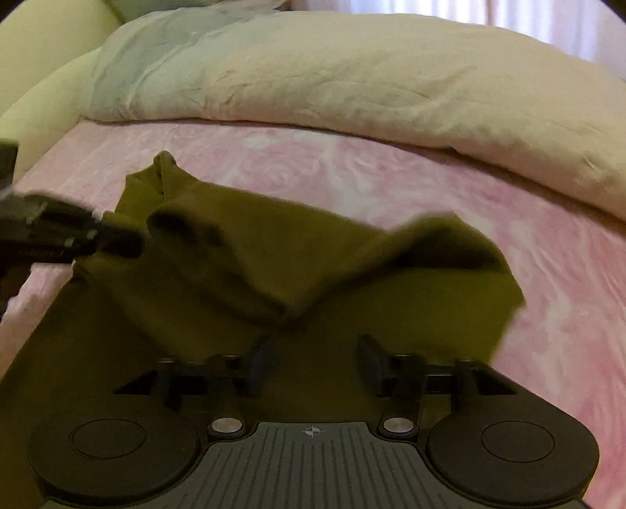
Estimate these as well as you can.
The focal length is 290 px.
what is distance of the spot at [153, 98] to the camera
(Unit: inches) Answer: About 18.9 in.
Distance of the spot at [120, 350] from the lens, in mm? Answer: The spot at [120, 350] sits about 165 mm away.
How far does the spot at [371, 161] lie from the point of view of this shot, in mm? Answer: The depth is 297 mm.
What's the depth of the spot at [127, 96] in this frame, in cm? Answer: Somewhere near 52.7 cm.
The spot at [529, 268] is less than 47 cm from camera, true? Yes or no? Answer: yes
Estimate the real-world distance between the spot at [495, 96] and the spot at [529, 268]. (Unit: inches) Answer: Just about 7.7 in.
